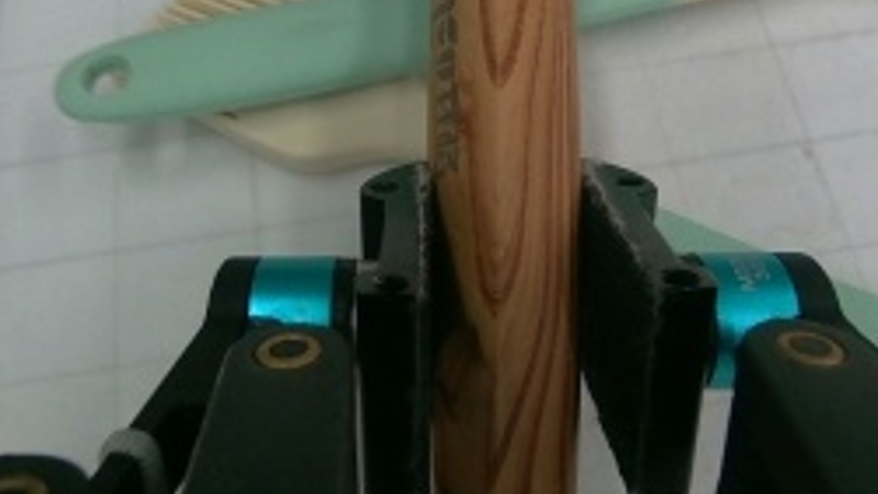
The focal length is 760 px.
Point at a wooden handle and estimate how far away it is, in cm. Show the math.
Pixel: (501, 82)
Edge pixels: (439, 197), (575, 197)
Span in pixels = 575 - 439 = 136 px
Physical span ~ 1.6 cm
Distance from the camera = focal length * physical span / span in pixels = 760 * 1.6 / 136 = 8.9 cm
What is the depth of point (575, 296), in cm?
8.7
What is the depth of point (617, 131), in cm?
13.1
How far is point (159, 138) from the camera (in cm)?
13.5
